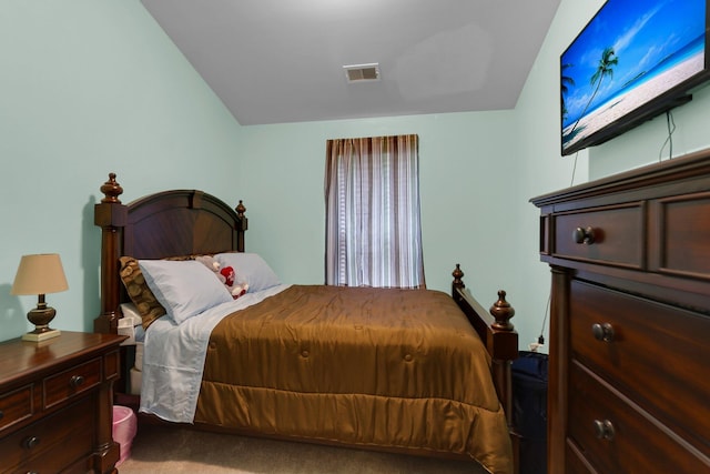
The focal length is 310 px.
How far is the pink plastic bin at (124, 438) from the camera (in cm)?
157.7
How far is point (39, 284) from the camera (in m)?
1.345
